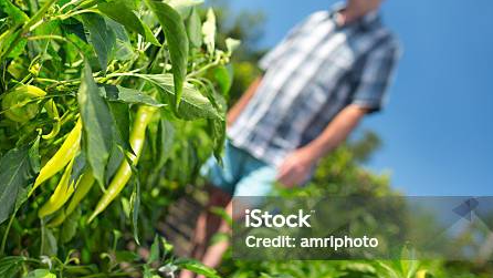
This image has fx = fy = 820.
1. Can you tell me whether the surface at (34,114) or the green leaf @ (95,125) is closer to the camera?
the green leaf @ (95,125)
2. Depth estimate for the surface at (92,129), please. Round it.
approximately 71 cm
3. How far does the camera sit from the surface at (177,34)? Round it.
approximately 76 cm
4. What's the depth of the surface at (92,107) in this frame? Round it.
approximately 72 cm
